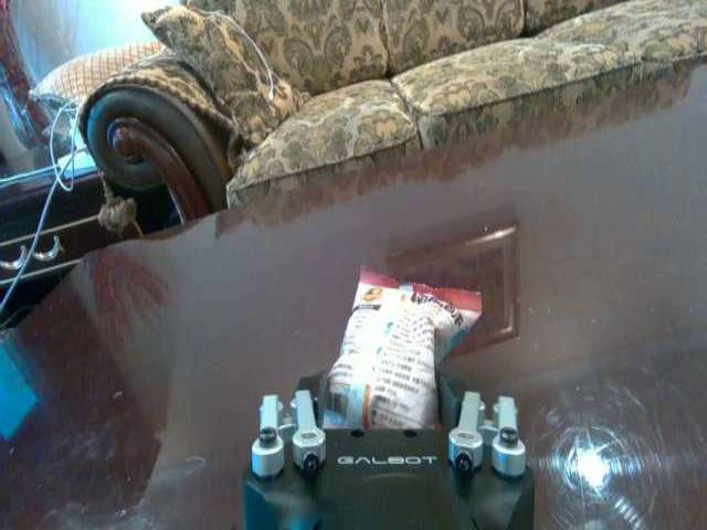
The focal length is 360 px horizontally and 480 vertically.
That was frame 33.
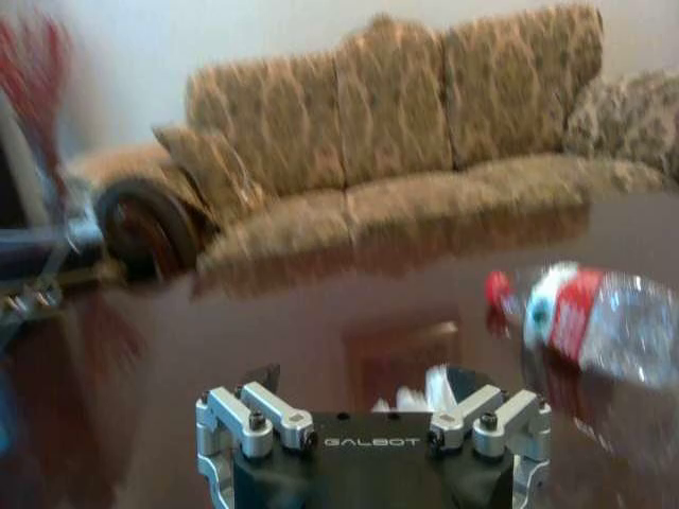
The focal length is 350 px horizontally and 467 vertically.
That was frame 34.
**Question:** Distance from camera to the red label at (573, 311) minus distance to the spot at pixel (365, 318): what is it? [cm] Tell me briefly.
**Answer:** About -15.1 centimetres.

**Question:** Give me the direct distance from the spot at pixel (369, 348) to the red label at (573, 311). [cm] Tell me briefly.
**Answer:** 22.1 centimetres or so.

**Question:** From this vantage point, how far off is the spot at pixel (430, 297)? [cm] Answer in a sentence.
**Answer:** It's 52.1 centimetres away.

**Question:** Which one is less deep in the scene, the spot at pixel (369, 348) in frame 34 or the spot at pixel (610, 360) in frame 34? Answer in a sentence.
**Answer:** I'd say the spot at pixel (610, 360) in frame 34.

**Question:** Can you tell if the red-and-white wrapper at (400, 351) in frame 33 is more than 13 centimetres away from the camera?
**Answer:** Yes

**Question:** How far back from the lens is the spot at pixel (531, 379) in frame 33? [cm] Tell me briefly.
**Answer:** Depth: 22.4 centimetres.

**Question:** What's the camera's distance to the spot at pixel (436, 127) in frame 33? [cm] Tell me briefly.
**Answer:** About 91.2 centimetres.

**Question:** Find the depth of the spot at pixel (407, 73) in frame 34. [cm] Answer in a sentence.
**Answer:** I'd estimate 167.9 centimetres.

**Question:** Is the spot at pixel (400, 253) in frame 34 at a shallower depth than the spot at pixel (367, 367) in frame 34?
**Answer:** No

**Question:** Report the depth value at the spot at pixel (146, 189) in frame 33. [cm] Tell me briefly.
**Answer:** Roughly 99.7 centimetres.

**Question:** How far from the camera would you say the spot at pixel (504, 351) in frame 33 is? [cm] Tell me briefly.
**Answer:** Close to 24.5 centimetres.

